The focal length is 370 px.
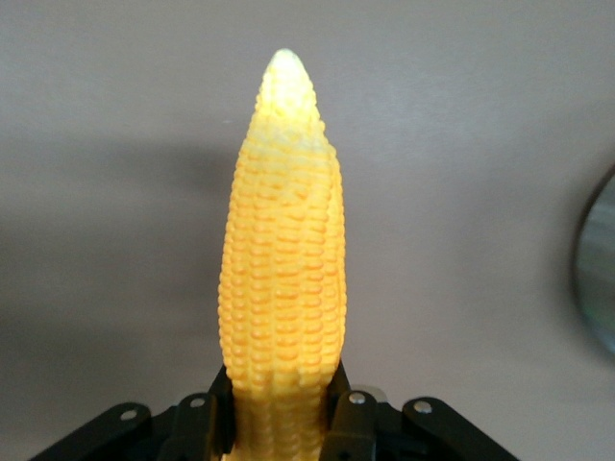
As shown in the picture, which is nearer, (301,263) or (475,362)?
(301,263)

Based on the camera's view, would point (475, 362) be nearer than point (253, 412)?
No

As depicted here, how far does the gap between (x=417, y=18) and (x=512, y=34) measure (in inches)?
2.86

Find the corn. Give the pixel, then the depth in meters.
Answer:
(282, 268), 0.121 meters

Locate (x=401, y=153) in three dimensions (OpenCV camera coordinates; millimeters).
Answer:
(73, -63, 296)

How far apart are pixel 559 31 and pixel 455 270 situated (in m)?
0.20

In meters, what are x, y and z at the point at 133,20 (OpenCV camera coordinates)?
(-0.130, -0.155, 0.270)

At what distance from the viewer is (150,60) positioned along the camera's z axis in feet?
0.91

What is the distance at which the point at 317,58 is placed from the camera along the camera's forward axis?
10.93 inches

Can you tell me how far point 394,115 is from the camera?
0.947 feet

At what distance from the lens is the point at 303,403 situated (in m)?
0.12

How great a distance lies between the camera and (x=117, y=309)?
1.077ft

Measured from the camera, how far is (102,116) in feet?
0.94

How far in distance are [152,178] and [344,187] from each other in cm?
15.6

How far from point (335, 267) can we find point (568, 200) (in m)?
0.28

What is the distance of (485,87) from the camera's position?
284mm

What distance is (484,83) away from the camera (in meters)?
0.28

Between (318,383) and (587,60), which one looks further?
(587,60)
